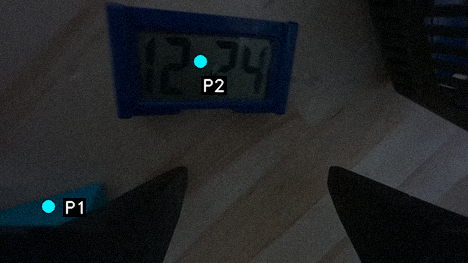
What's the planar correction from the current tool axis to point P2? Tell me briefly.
2.2 centimeters to the left and 5.1 centimeters up, roughly.
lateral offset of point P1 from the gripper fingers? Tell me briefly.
8.1 centimeters to the left, roughly.
